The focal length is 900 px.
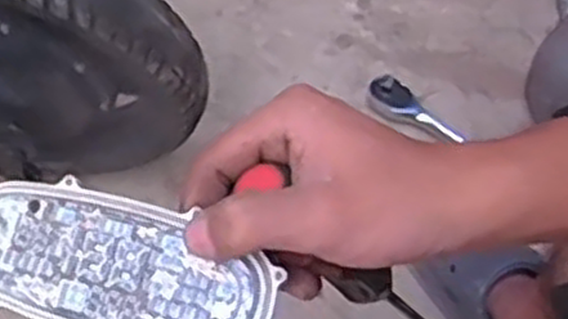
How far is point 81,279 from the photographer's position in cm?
34.5

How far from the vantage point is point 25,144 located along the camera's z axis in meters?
0.750

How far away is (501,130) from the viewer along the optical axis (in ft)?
3.164

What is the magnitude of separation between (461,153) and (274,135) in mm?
74

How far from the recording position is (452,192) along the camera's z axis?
34.3 cm

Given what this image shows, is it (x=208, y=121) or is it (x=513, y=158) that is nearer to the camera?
(x=513, y=158)

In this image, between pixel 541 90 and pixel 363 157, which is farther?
pixel 541 90

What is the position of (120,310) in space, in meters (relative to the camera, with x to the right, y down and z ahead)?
(-0.060, 0.056, 0.340)

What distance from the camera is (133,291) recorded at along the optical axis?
1.117ft

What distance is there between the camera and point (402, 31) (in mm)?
1013

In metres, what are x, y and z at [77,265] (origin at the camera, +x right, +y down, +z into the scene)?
(-0.078, 0.040, 0.346)

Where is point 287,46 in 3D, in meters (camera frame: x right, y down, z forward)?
(0.005, -0.126, 1.003)

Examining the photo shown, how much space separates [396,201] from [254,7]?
0.723 meters

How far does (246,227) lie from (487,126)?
2.235ft

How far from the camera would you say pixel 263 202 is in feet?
1.046

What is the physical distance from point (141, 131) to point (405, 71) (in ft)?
1.022

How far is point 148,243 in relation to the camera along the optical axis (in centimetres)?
34.3

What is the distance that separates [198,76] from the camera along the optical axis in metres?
0.748

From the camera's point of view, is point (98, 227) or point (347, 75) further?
point (347, 75)

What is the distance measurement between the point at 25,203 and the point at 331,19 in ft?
2.320

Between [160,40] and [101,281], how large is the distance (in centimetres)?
36.3
